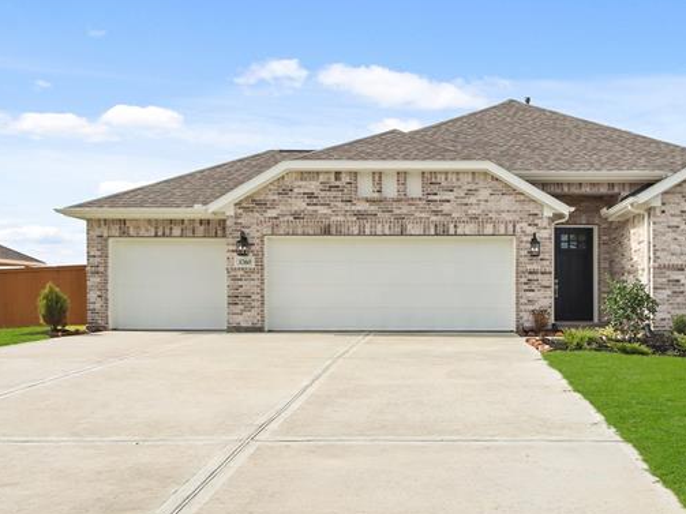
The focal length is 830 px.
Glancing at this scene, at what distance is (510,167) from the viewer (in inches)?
751

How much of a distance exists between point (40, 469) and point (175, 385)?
4.11 metres

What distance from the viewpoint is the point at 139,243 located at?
65.2ft

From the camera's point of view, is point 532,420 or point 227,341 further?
point 227,341

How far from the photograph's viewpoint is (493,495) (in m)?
5.71

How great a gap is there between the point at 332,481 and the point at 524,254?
478 inches

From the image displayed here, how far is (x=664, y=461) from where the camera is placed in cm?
628

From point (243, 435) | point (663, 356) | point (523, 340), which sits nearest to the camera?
point (243, 435)

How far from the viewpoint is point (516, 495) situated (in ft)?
18.6

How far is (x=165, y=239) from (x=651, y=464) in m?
15.0

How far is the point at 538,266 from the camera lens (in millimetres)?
17477

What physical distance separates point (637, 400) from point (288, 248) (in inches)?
419

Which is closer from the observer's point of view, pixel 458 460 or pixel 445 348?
pixel 458 460

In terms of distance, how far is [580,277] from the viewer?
19.5 meters

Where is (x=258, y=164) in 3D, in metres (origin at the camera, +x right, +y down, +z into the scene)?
(-2.22, -2.50, 22.72)

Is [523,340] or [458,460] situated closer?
[458,460]

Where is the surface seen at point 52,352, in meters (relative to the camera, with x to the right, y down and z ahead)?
(-4.99, 1.65, 15.37)

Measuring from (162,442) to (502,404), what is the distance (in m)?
3.61

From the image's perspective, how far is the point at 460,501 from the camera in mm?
5596

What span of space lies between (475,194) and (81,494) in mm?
12843

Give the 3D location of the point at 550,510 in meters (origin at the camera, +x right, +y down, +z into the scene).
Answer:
(1.35, 1.65, 5.32)

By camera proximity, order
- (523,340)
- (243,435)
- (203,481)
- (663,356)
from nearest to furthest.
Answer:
(203,481) → (243,435) → (663,356) → (523,340)

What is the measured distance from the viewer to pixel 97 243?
65.4 ft
